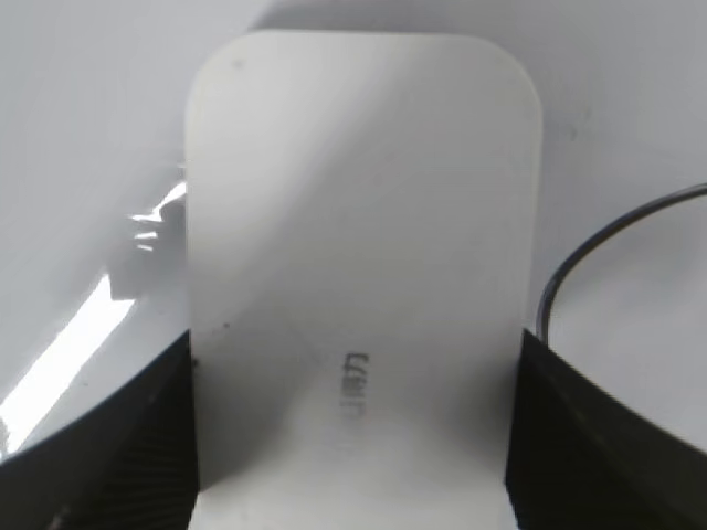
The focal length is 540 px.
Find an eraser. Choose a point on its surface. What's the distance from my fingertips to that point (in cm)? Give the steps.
Where the fingertips would meet: pixel (350, 358), depth ≈ 12.1 cm
Eraser: pixel (365, 243), depth ≈ 10.1 cm
Ahead = object depth − fingertip depth = 10.1 − 12.1 = -2.0 cm
Right of the fingertips ≈ 0.3 cm
Down from the fingertips ≈ -2.6 cm
Straight-line distance = √(ahead² + right² + down²) = √((-2.0)² + 0.3² + (-2.6)²) = 3.3 cm
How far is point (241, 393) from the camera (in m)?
0.106
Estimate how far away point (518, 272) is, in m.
0.101
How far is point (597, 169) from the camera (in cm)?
13.9
